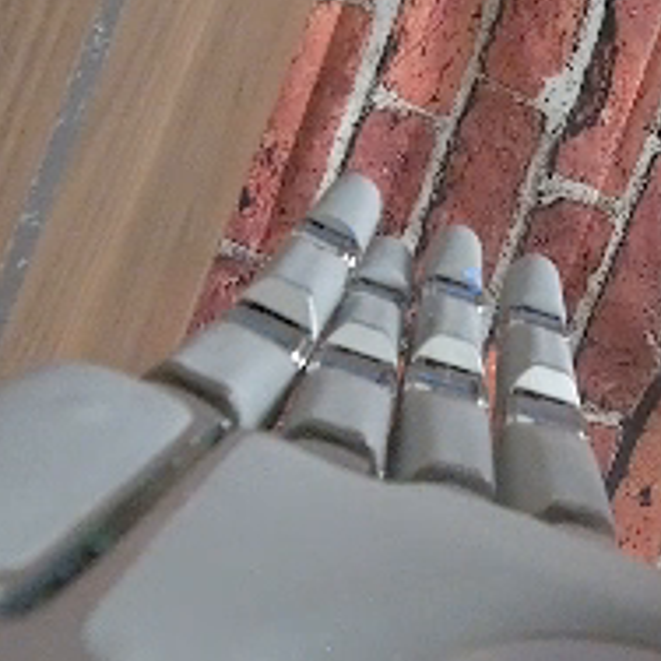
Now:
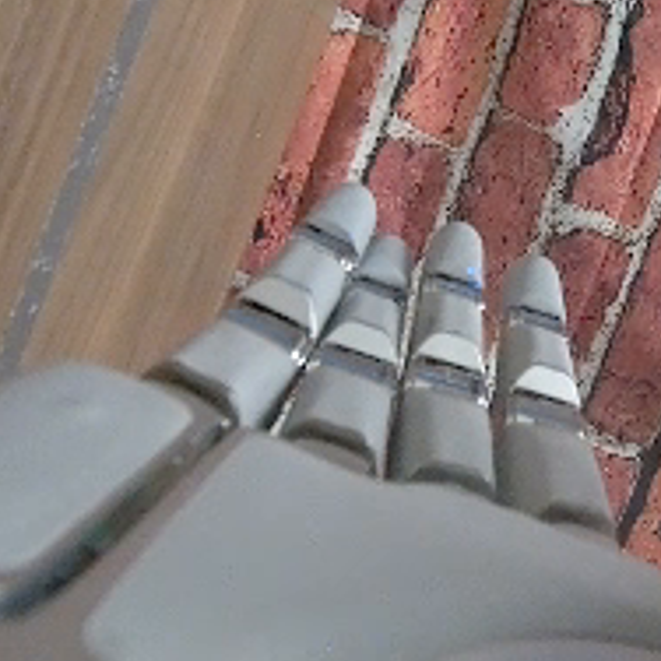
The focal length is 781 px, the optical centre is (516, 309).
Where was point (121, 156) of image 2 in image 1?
[107, 115]
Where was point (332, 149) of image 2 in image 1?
[317, 117]
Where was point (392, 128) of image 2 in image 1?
[377, 97]
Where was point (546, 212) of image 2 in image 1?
[530, 182]
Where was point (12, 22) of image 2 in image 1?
out of view
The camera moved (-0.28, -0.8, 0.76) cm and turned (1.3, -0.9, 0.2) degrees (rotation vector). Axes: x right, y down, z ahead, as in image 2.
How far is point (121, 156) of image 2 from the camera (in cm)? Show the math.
In image 1: (107, 115)
Lens distortion: small, but non-square pixels can throw off triangulation
Depth by eye ≈ 30.4 cm
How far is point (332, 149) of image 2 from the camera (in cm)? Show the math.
In image 1: (317, 117)
Lens distortion: small, but non-square pixels can throw off triangulation
Depth by eye ≈ 55.8 cm
